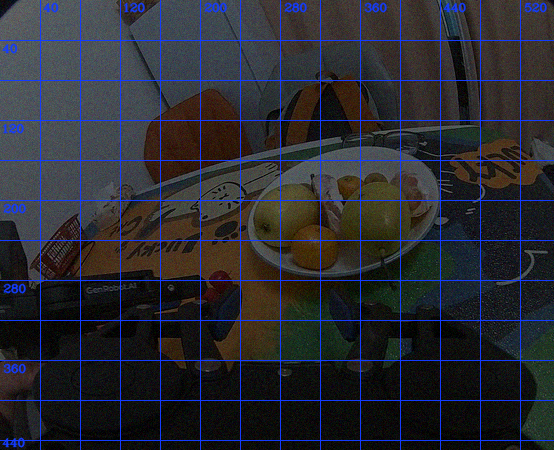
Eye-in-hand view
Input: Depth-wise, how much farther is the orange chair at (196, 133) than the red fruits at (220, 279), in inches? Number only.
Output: 31.7
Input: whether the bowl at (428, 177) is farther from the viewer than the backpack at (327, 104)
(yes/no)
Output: No.
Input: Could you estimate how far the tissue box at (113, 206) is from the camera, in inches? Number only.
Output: 22.9
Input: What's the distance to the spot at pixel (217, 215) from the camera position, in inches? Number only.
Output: 15.9
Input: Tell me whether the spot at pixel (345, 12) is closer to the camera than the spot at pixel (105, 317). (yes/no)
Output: No.
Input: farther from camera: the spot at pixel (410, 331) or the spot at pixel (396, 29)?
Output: spot at pixel (396, 29)
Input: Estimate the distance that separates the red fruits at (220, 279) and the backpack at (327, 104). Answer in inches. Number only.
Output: 23.6
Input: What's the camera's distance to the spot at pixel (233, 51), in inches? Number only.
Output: 35.1
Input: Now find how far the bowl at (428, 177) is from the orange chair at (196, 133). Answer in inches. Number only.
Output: 41.9
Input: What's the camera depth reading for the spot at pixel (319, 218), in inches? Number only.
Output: 10.3
